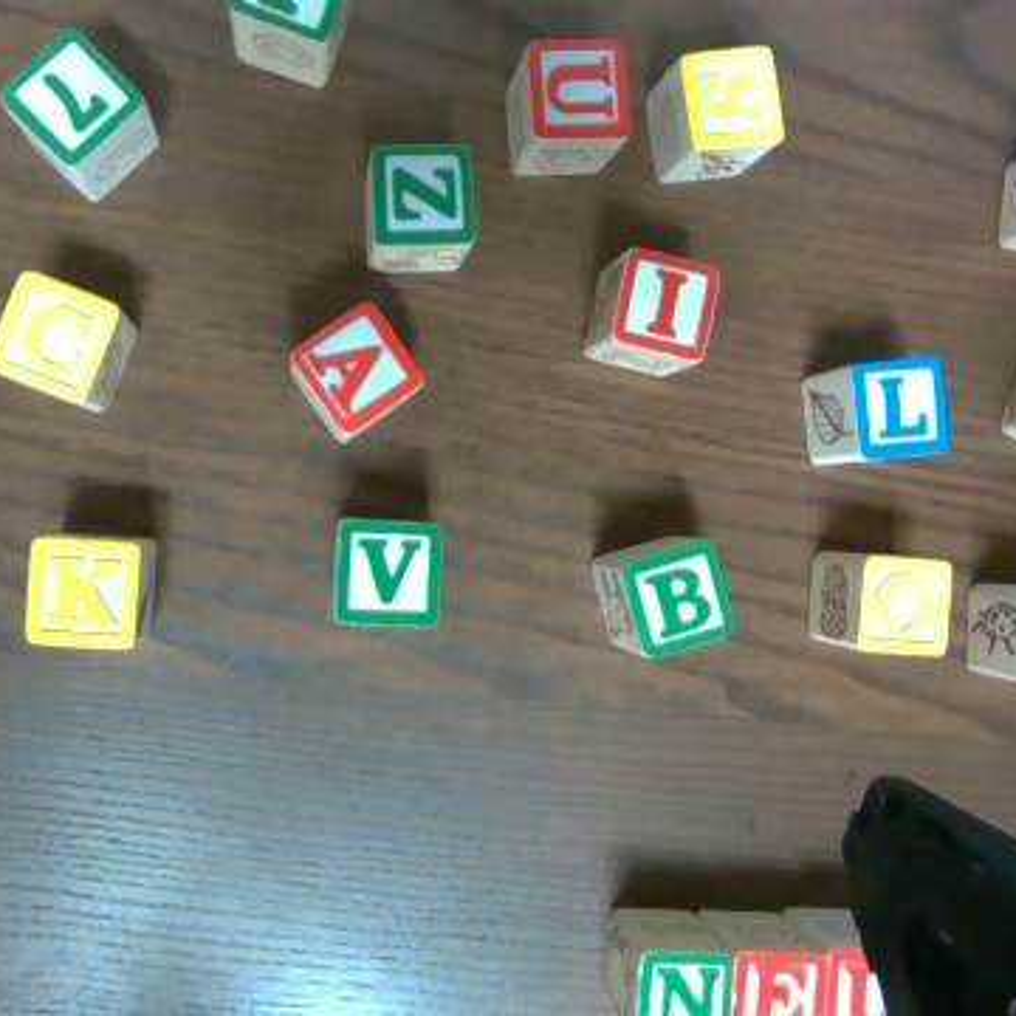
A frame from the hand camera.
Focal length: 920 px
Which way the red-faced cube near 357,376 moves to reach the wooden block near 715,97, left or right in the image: right.
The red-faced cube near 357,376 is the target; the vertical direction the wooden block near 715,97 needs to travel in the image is down.
